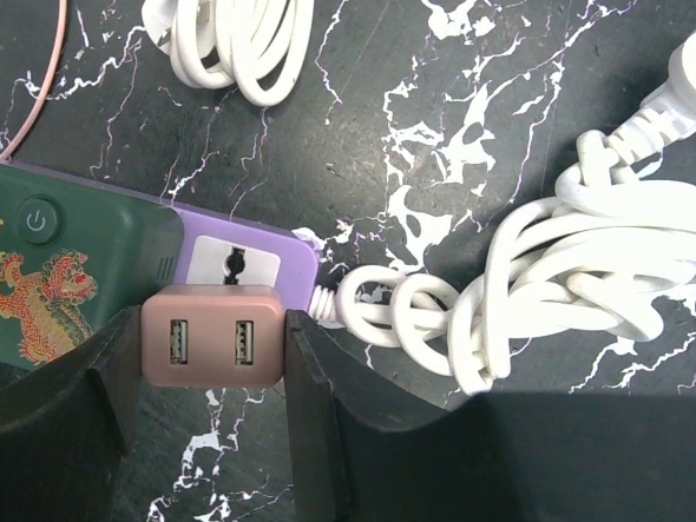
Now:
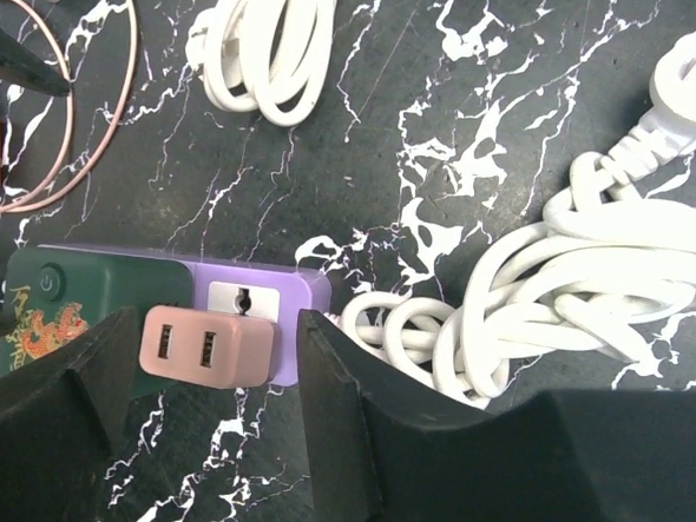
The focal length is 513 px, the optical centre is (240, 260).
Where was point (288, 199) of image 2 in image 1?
[262, 188]
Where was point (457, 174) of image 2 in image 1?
[445, 161]
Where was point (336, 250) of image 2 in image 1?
[319, 243]
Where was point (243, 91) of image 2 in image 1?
[214, 63]
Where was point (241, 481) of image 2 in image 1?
[218, 498]
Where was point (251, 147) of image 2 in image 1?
[217, 130]
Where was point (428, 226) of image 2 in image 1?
[417, 216]
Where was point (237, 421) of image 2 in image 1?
[212, 434]
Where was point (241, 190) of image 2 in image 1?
[206, 178]
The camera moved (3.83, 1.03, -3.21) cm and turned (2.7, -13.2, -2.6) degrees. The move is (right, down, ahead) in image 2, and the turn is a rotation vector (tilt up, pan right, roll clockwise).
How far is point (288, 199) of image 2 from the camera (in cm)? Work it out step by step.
Same point in image 1: (262, 188)
Lens distortion: small
With the camera's turn undone = (262, 188) rotated by (-2.7, 13.2, 2.6) degrees = (386, 214)
Parallax in x = 386 − 288 = 98 px
Pixels from centre = 386 − 240 = 146 px
Depth = (focal length × move right − pixels from centre × move ahead) ÷ parallax = (513 × 3.83 − 146 × (-3.21)) ÷ 98 = (1964.79 − (-468.66)) ÷ 98 = 2433.45 ÷ 98 = 24.8 cm
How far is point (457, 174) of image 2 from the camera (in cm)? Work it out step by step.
Same point in image 1: (445, 161)
Lens distortion: small
With the camera's turn undone = (445, 161) rotated by (-2.7, 13.2, 2.6) degrees = (601, 188)
Parallax in x = 601 − 457 = 144 px
Pixels from centre = 601 − 240 = 361 px
Depth = (focal length × move right − pixels from centre × move ahead) ÷ parallax = (513 × 3.83 − 361 × (-3.21)) ÷ 144 = (1964.79 − (-1158.81)) ÷ 144 = 3123.6 ÷ 144 = 21.7 cm
